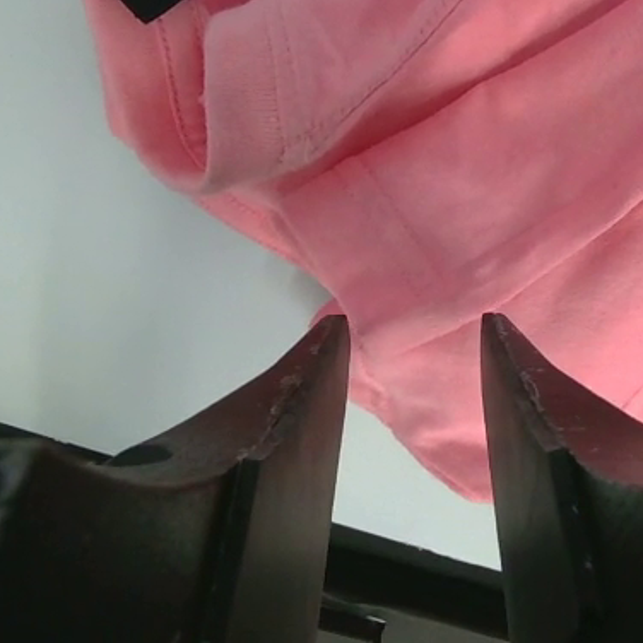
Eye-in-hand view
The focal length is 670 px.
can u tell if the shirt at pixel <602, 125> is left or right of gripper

right

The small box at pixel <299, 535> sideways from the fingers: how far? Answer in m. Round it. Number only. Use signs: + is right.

not in the image

